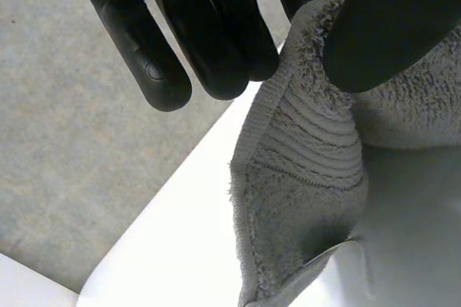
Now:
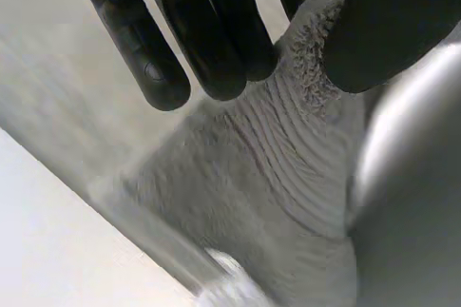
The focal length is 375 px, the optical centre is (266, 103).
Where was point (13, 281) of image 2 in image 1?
out of view
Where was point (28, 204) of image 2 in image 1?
out of view
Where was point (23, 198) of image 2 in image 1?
out of view
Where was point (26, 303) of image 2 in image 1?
out of view
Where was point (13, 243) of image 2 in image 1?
out of view
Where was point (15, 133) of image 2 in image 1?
out of view
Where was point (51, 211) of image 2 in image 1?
out of view
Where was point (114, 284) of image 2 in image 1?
out of view
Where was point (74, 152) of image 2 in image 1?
out of view
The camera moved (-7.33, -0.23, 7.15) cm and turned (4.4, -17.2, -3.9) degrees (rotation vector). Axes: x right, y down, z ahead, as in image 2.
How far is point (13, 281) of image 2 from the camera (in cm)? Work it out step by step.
Same point in image 1: out of view, so can't triangulate
Depth ≈ 44.8 cm
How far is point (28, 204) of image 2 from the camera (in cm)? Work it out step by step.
Same point in image 1: out of view, so can't triangulate
Depth ≈ 55.5 cm
